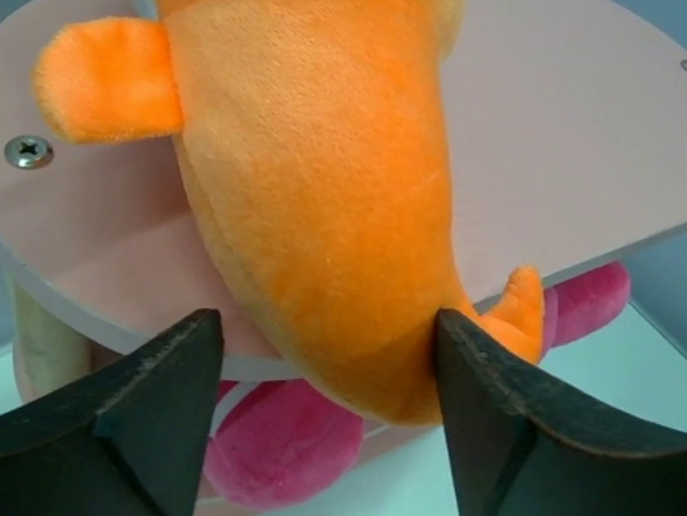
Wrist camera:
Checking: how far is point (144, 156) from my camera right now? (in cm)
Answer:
18.7
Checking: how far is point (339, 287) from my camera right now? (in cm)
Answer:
13.0
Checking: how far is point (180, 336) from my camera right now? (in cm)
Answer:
12.1
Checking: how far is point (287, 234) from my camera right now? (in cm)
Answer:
12.6
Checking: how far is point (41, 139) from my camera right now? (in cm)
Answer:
17.8
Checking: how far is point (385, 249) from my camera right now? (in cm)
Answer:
12.9
